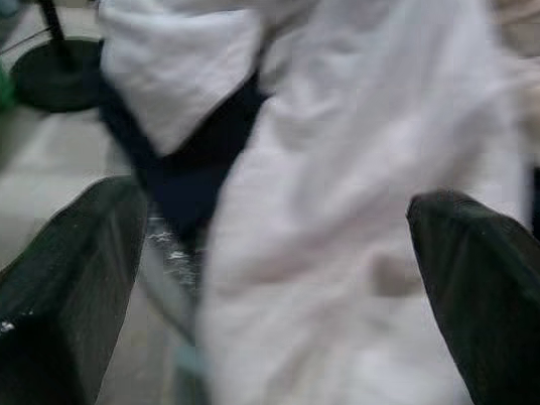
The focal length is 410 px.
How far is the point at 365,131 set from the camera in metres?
0.180

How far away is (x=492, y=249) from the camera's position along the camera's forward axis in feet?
0.234

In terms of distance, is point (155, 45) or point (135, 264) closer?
point (135, 264)

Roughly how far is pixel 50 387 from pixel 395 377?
15.7cm

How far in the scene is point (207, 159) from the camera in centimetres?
23.9

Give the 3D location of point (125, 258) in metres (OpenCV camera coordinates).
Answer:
(-0.030, 0.012, 0.085)

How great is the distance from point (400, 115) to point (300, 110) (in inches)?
1.88

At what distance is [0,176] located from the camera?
3.309 feet

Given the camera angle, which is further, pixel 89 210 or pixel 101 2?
pixel 101 2

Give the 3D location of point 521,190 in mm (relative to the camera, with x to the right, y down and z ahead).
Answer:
(114, -5, 190)

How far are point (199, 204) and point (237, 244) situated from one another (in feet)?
0.192

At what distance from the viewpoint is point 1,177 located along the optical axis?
100.7cm

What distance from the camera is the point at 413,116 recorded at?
0.176 m

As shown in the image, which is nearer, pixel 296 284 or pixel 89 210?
pixel 89 210

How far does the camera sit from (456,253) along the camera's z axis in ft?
0.270

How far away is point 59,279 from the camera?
0.198 ft

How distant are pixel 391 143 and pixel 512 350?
120 mm

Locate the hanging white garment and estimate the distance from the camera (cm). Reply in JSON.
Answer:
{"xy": [360, 243], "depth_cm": 17.2}
